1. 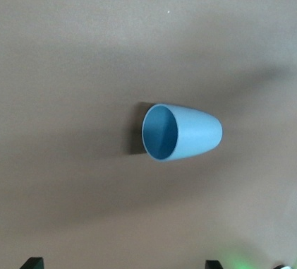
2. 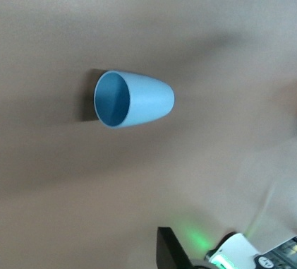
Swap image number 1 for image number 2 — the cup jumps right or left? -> left
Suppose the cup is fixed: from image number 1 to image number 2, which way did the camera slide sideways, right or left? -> right
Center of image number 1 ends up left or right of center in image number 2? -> left
